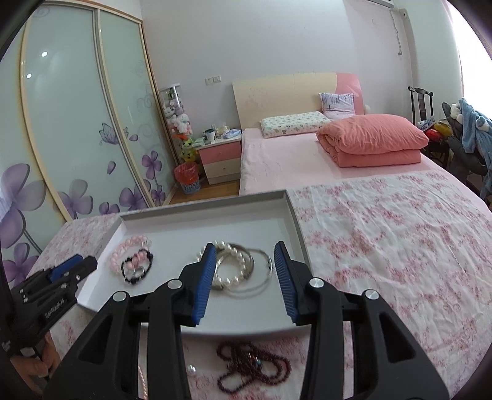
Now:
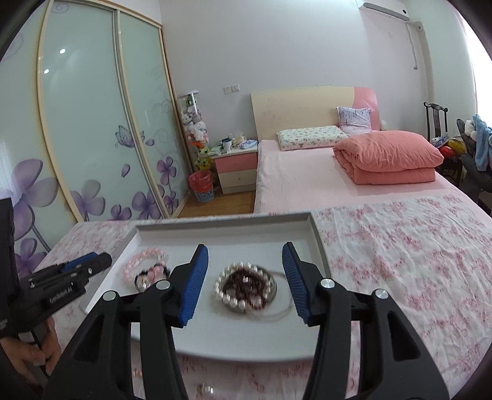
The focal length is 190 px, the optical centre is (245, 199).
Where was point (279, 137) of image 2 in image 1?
[262, 125]
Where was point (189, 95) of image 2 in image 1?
[171, 89]
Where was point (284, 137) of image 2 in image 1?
[267, 124]
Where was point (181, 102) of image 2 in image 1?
[163, 95]
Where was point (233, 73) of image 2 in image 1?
[214, 64]
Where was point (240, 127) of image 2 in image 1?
[223, 117]
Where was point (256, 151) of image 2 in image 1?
[239, 140]
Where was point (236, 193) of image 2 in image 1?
[221, 182]
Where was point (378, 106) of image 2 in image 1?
[361, 91]
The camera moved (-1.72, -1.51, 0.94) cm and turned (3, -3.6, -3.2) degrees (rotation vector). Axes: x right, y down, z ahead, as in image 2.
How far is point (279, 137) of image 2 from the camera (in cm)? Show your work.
Same point in image 1: (262, 125)
Lens distortion: too large to triangulate
Depth by eye ~ 174.9 cm
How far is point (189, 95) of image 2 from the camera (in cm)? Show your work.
Same point in image 1: (171, 89)
Lens distortion: too large to triangulate
Depth by eye ~ 176.1 cm
